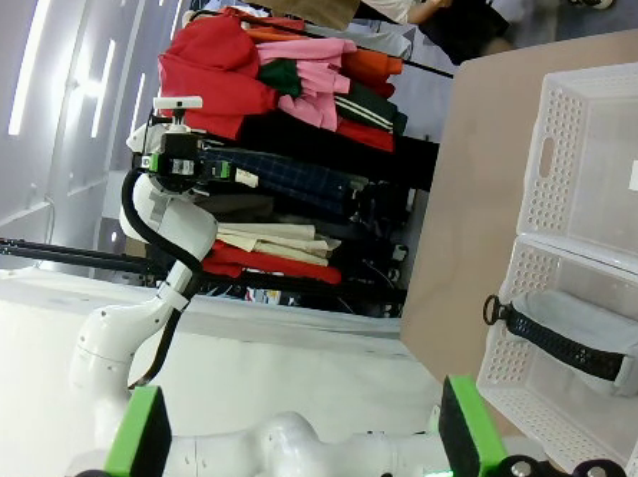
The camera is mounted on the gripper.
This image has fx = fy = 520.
Please report the distance between the lens and pixel [453, 310]. [meters] Return JSON.
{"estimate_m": 0.89}
the depth at pixel [20, 148]? [meters] Return JSON.
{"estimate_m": 2.95}
how about pixel [9, 7], is it farther than 4.9 meters from the camera
Return JSON.
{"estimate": false}
Which object has the greater depth, pixel [95, 89] or pixel [427, 235]? Return JSON.
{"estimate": "pixel [95, 89]"}
So how far away from us is pixel [152, 46] in this picture? [meters] Return JSON.
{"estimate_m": 6.08}
Depth to pixel [106, 162], please. [meters] Return JSON.
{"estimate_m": 5.70}
